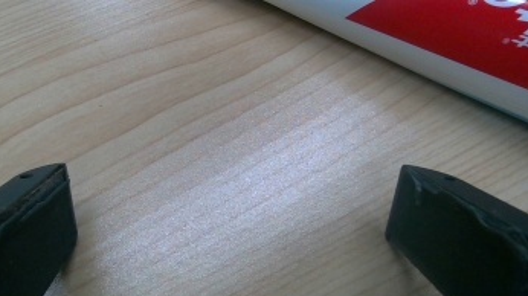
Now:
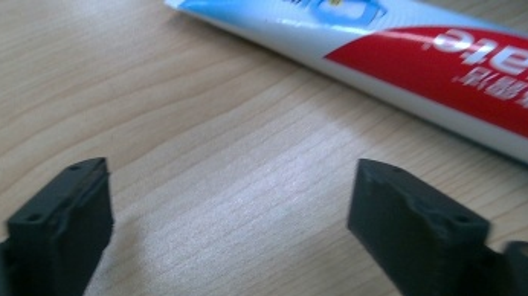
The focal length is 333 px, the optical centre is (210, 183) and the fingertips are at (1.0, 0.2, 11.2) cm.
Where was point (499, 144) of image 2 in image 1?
out of view
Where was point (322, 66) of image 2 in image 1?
[344, 29]
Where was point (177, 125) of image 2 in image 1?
[177, 94]
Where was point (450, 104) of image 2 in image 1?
[499, 74]
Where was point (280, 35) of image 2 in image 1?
out of view
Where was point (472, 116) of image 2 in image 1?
[523, 86]
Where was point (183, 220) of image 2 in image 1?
[182, 201]
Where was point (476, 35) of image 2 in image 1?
out of view
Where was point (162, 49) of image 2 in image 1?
[161, 9]
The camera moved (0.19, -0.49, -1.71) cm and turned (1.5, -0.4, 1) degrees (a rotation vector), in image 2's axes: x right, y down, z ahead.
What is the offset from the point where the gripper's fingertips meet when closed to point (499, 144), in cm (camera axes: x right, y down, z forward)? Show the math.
Same point in image 1: out of view, so can't triangulate
Depth by eye ≈ 12.1 cm
Right of the camera = (x − centre x) × depth / focal length = (499 − 210) × 12.1 / 333 = 10.5 cm
Down from the camera = (y − centre y) × depth / focal length = (144 − 183) × 12.1 / 333 = -1.4 cm
Offset = (right, down, depth) − fingertips = (10.5, -1.4, 12.1) − (1.0, 0.2, 11.2) = (9.5, -1.6, 0.9) cm
Would closing now pinch that exact spot? no
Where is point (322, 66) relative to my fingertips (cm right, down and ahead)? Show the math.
Same point in image 1: (344, 29)
Lens distortion: small
Without the rotation = (344, 29) rotated by (-1.5, 0.4, -1) degrees = (343, 37)
Shift in y = 37 − 66 = -29 px
Pixels from centre = 37 − 183 = -146 px
Depth = (focal length × move down − pixels from centre × move ahead) / shift = (333 × (-0.49) − (-146) × (-1.71)) / (-29) = (-163.17 − 249.66) / (-29) = -412.83 / (-29) = 14.2 cm
Right of the camera = (x − centre x) × depth / focal length = (322 − 210) × 14.2 / 333 = 4.8 cm
Down from the camera = (y − centre y) × depth / focal length = (66 − 183) × 14.2 / 333 = -5.0 cm
Offset = (right, down, depth) − fingertips = (4.8, -5.0, 14.2) − (1.0, 0.2, 11.2) = (3.8, -5.2, 3.0) cm
Would closing now pinch that exact spot? no
